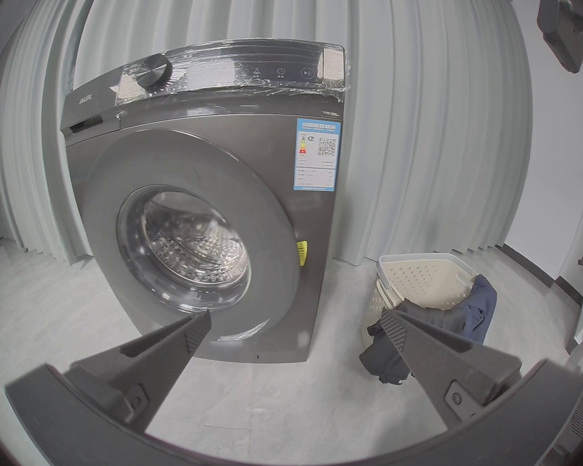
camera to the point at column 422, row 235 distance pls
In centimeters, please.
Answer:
108.4
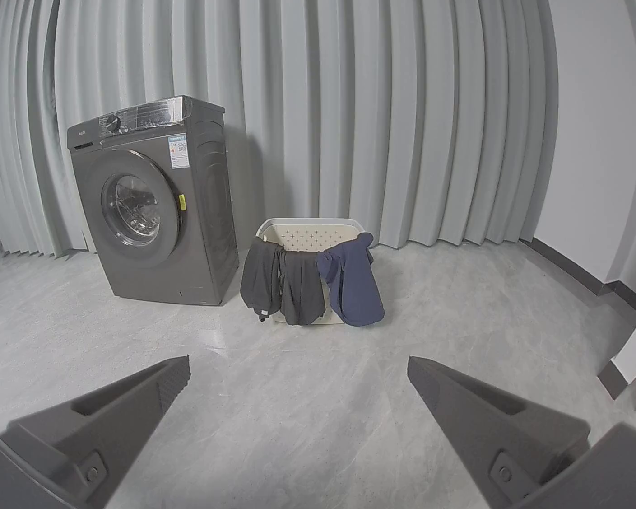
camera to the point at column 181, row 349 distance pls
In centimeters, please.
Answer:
74.3
